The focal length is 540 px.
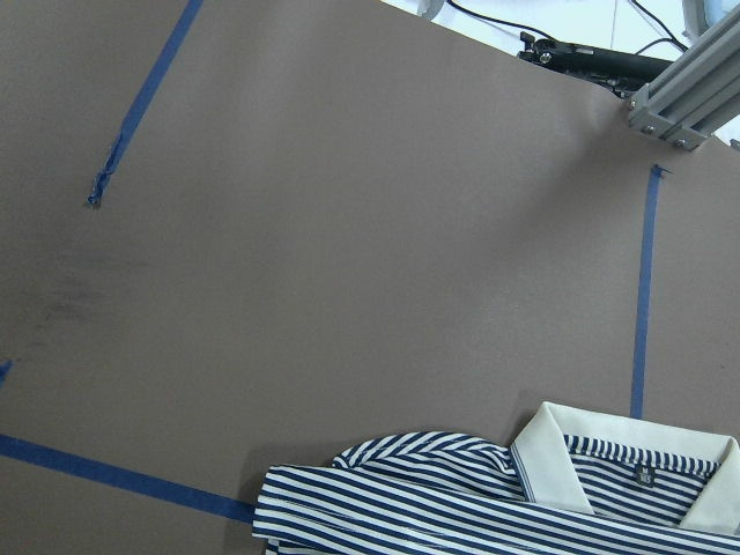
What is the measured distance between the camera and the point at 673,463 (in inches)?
14.66

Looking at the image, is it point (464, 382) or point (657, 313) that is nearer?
point (464, 382)

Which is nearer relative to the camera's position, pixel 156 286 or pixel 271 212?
pixel 156 286

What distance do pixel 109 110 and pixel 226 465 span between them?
246mm

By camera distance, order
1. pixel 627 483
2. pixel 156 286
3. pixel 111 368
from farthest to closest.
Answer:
1. pixel 627 483
2. pixel 156 286
3. pixel 111 368

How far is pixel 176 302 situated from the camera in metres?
0.333

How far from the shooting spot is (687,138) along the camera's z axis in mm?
461

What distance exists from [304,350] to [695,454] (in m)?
0.285

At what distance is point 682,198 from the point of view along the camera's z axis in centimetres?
46.0

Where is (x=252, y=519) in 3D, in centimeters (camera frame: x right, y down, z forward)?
(-6.7, 13.5, 30.4)

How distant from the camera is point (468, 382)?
36.2cm

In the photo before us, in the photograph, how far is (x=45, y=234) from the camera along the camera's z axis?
32.8cm

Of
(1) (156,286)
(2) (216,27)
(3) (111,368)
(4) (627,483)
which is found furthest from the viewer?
(2) (216,27)

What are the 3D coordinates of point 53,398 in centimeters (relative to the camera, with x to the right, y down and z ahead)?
(-17.7, 6.6, 30.0)

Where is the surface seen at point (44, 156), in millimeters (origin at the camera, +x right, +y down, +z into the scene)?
(-208, -79, 343)

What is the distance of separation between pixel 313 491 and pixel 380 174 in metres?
0.223

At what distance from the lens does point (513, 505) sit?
32.5 centimetres

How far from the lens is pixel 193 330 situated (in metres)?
0.330

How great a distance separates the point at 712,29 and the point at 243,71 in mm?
350

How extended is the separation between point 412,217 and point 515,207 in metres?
0.086

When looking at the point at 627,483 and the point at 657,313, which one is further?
the point at 657,313

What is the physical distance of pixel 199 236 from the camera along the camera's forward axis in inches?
13.77
